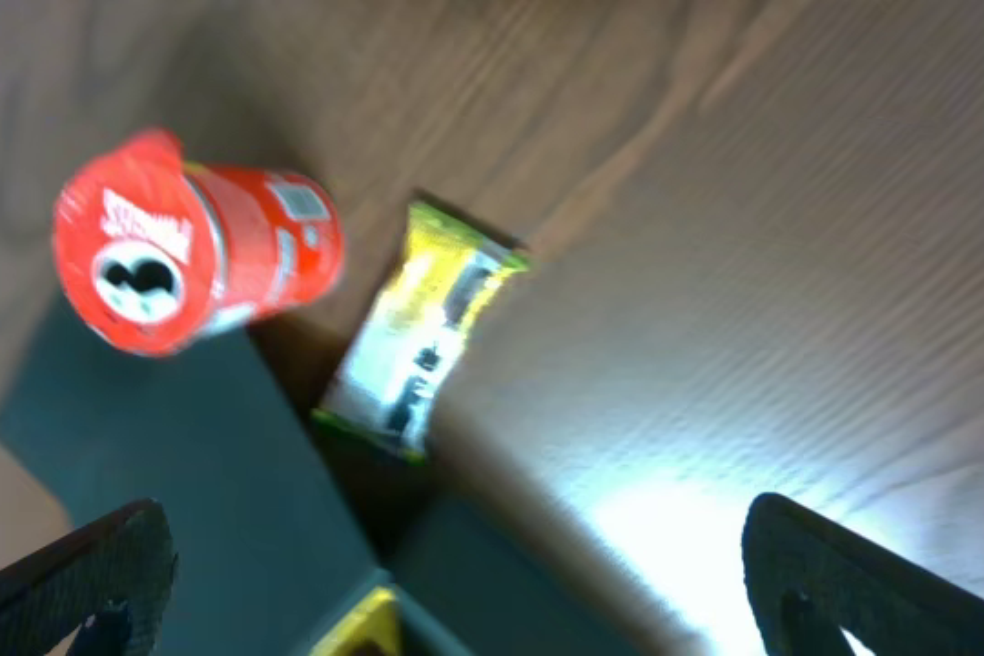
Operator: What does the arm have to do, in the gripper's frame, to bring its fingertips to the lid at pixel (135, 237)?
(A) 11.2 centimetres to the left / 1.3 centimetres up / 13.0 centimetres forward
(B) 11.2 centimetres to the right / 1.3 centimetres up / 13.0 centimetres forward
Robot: (A) 11.2 centimetres to the left / 1.3 centimetres up / 13.0 centimetres forward
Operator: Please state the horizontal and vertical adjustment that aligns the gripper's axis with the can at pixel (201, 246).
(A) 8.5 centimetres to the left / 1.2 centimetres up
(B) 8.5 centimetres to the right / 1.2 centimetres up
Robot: (A) 8.5 centimetres to the left / 1.2 centimetres up
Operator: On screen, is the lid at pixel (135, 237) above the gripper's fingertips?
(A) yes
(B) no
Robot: (A) yes
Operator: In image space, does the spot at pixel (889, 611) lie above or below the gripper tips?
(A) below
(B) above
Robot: (A) below
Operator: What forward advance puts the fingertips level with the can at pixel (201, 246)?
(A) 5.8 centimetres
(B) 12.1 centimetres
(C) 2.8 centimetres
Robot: (B) 12.1 centimetres
